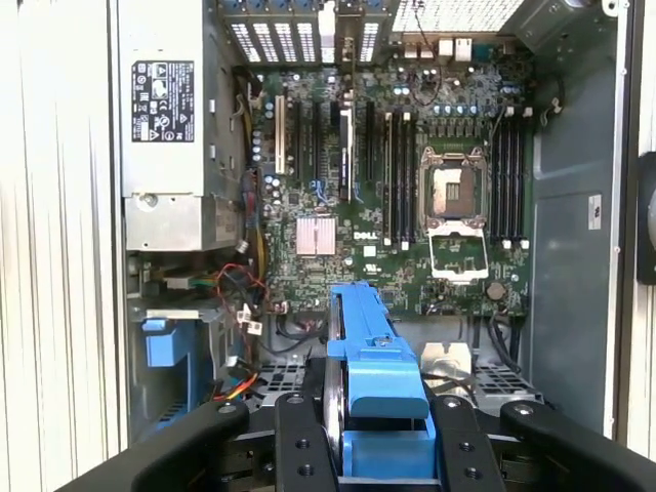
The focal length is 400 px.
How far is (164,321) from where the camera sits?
0.336 meters

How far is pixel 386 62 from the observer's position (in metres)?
0.453

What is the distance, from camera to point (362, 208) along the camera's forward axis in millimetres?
463

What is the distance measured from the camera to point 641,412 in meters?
0.491

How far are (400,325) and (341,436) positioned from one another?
394 mm

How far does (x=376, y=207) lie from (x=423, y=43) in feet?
0.610

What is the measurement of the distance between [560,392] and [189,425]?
16.59 inches

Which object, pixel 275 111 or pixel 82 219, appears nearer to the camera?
pixel 275 111

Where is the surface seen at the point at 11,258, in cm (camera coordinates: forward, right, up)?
(49.4, -39.6, -1.3)

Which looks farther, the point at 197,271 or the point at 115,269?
the point at 197,271

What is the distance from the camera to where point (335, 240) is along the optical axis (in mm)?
465

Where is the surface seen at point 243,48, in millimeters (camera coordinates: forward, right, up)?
(412, -90, 206)

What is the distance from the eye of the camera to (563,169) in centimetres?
40.5

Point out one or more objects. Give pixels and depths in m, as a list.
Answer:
- motherboard (410,196): 0.459 m

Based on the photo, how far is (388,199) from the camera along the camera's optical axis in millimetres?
456

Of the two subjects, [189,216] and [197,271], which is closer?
[189,216]

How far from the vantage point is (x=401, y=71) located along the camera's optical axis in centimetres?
44.5

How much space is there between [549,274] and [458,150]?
0.168 m
